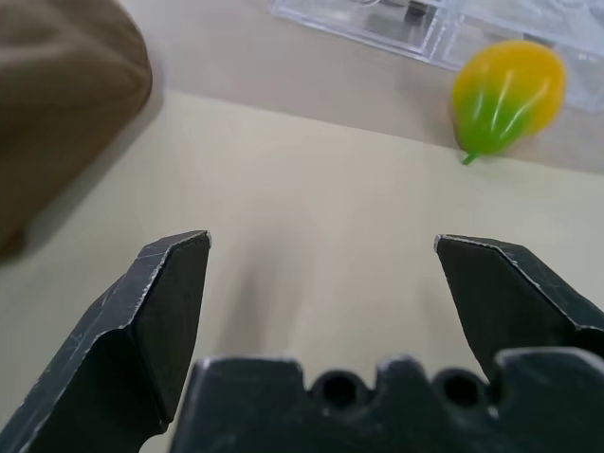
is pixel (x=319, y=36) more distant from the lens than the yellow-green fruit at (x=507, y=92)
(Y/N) Y
